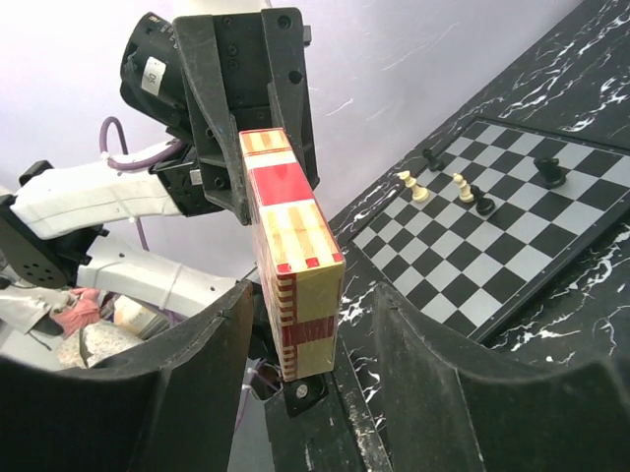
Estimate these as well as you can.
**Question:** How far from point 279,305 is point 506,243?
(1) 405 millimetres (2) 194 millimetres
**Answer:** (1)

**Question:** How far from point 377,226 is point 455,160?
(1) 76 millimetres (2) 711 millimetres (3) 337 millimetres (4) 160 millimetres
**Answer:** (4)

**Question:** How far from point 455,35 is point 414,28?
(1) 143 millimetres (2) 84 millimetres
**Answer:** (2)

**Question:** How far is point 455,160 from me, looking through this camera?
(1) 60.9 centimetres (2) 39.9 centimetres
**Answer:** (1)

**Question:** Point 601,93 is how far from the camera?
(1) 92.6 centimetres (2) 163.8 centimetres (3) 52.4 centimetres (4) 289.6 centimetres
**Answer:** (3)

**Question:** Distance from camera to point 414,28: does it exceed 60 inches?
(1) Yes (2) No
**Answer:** (2)

